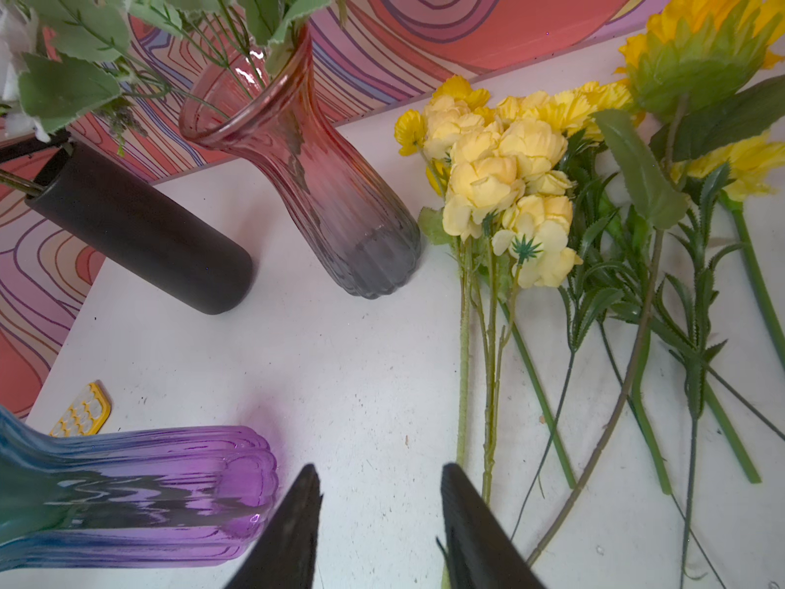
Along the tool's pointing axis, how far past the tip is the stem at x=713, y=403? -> 3.9 inches
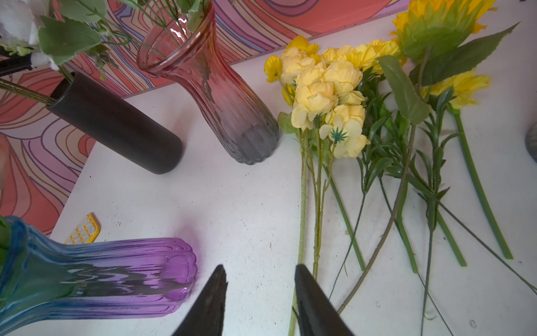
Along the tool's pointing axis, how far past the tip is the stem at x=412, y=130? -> 6.3 inches
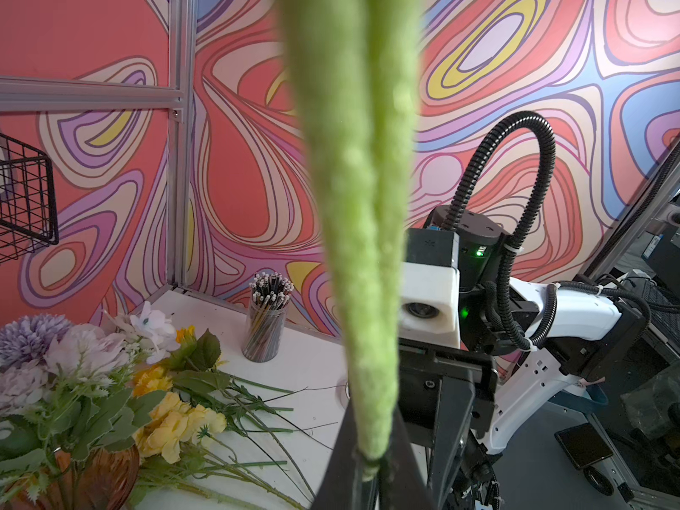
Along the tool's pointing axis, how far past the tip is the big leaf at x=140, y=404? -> 5.4 inches
